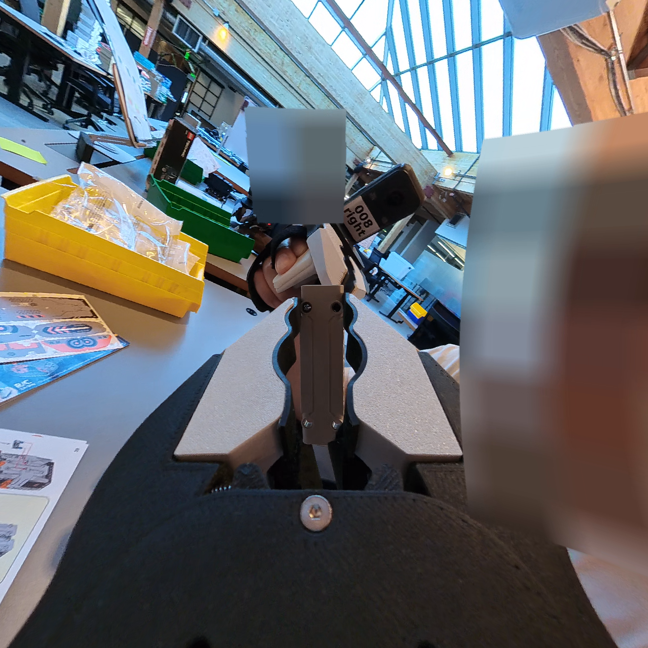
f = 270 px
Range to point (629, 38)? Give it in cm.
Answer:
Roughly 202.4 cm.
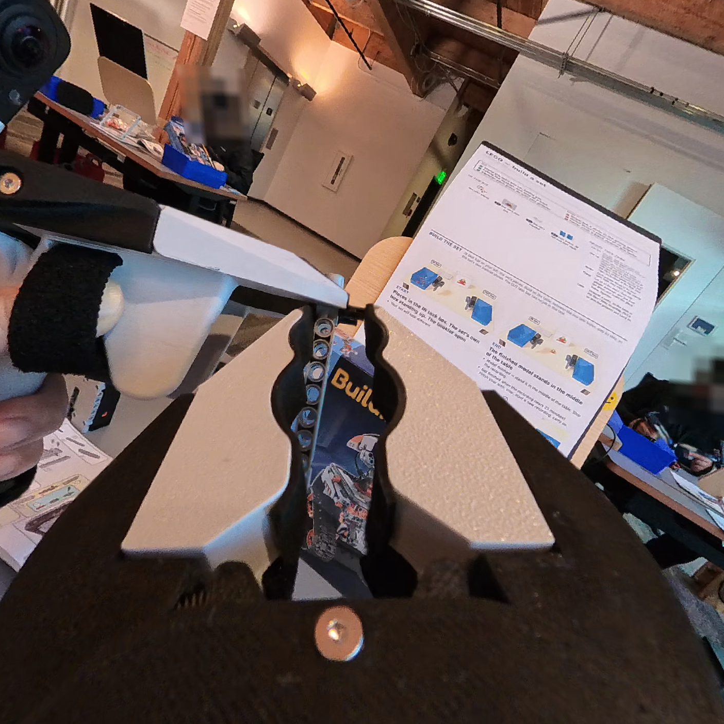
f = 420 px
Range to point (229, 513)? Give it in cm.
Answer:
Roughly 6.9 cm.
